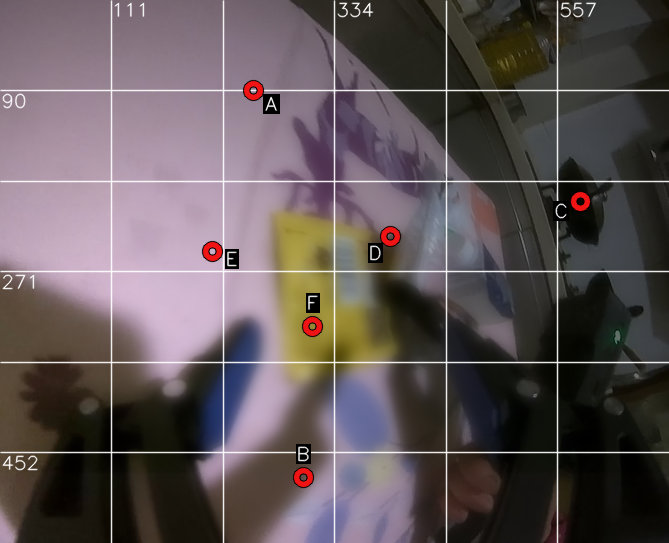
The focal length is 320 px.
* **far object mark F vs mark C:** mark C
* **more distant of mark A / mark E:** mark A
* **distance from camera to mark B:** 4.9 inches
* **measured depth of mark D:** 9.0 inches
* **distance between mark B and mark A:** 7.8 inches
